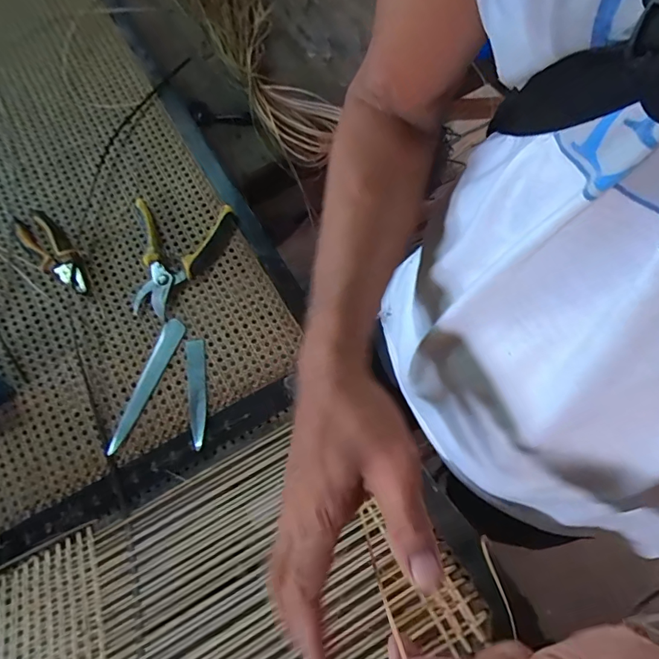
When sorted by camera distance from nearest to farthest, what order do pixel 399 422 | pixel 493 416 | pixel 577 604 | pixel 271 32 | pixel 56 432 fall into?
pixel 399 422 → pixel 493 416 → pixel 56 432 → pixel 271 32 → pixel 577 604

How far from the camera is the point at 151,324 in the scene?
1.956ft

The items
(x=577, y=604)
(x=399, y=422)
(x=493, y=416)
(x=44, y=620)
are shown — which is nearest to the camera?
(x=399, y=422)

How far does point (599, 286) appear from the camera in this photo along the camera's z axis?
19.7 cm

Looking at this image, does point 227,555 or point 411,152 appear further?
point 227,555

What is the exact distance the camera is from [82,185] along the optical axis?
663 millimetres

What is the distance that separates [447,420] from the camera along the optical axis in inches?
15.13

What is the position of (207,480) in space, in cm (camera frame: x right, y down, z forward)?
(-14.5, 18.1, 52.5)

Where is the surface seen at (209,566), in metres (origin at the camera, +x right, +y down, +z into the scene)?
(-0.126, 0.250, 0.461)

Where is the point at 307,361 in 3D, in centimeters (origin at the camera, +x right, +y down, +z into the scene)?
(-1.4, 2.0, 27.2)

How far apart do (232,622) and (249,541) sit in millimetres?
75

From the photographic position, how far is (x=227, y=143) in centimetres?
78.9

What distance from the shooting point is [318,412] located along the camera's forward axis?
256 mm

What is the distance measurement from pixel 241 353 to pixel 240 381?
0.038 meters

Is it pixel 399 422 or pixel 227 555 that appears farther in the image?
pixel 227 555

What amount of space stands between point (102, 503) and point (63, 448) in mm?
88

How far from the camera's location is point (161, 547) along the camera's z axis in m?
0.485

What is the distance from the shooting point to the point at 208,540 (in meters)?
0.482

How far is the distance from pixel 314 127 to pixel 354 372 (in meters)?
0.614

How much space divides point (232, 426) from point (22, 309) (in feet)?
1.116

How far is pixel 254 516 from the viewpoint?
48.8 centimetres

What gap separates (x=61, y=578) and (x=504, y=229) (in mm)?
567

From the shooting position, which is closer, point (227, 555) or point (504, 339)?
point (504, 339)
